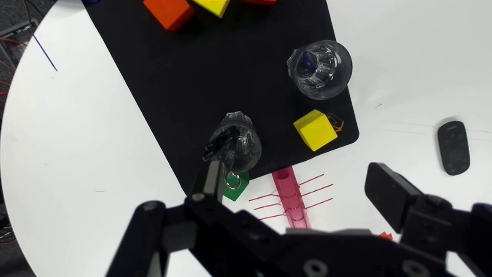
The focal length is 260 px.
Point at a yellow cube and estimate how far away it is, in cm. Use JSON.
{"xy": [313, 126], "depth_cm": 45.0}
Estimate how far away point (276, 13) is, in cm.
43.8
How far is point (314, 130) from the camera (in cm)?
45.3
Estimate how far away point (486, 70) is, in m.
0.47
